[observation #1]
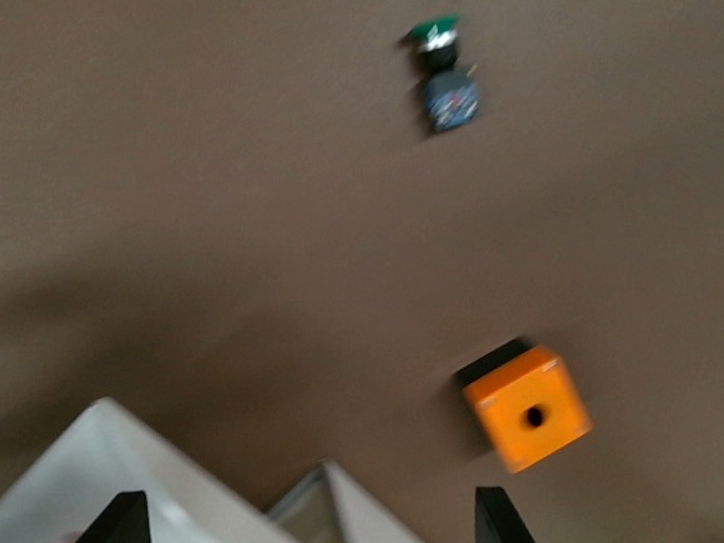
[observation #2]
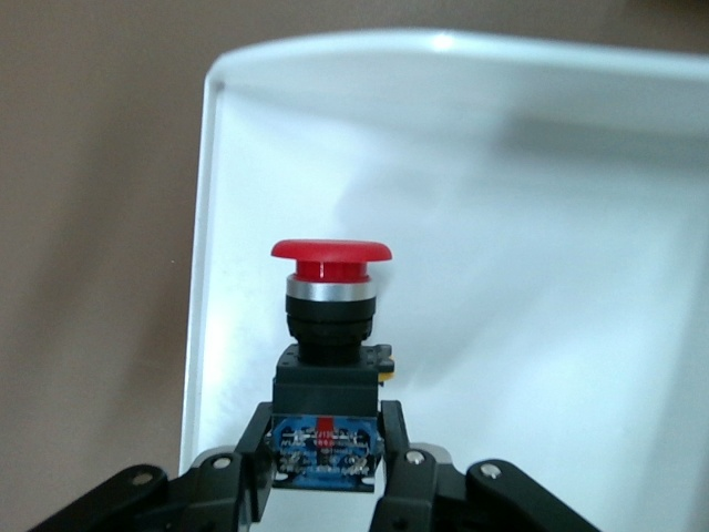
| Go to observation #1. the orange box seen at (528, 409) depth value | 45.6 cm |
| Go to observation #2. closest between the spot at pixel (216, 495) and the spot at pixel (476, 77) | the spot at pixel (216, 495) |
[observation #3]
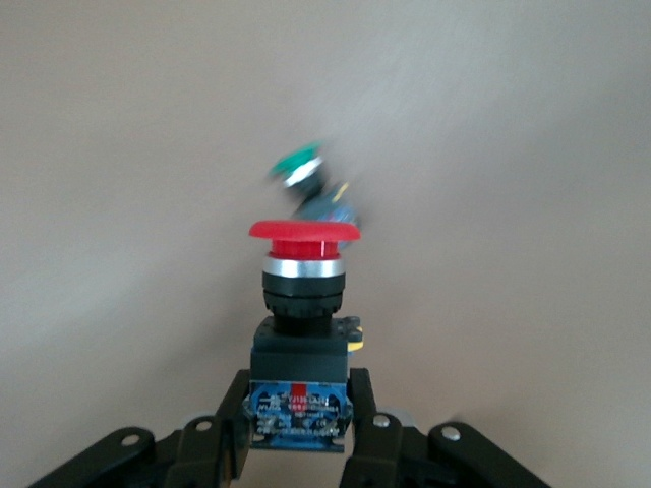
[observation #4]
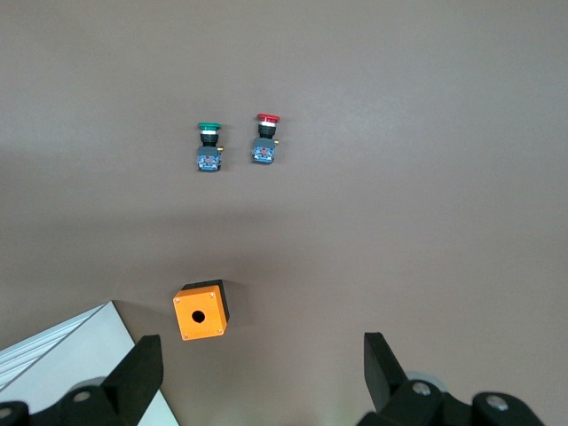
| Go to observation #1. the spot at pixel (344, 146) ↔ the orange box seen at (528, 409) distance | 26.3 cm |
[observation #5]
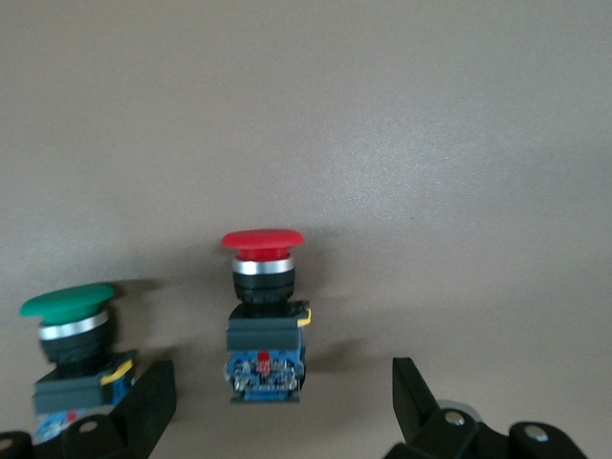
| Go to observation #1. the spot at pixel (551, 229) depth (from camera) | 49.1 cm |
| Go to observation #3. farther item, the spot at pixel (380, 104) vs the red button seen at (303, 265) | the spot at pixel (380, 104) |
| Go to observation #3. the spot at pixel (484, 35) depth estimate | 30.0 cm |
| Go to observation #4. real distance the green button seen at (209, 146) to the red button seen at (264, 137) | 9.4 cm |
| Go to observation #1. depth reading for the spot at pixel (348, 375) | 48.5 cm |
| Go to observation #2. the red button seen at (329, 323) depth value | 13.9 cm |
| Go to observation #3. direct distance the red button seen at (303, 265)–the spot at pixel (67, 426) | 35.6 cm |
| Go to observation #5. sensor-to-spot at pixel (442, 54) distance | 19.0 cm |
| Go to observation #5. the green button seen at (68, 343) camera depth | 17.4 cm |
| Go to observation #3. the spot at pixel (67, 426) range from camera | 35.7 cm |
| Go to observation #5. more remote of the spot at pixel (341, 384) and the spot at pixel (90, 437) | the spot at pixel (341, 384) |
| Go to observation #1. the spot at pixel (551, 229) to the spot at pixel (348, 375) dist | 22.0 cm |
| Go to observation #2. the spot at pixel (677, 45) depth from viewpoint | 29.6 cm |
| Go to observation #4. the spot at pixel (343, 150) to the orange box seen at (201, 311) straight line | 36.2 cm |
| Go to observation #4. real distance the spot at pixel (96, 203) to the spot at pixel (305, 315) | 43.0 cm |
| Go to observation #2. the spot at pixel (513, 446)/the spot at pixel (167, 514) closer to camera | the spot at pixel (167, 514) |
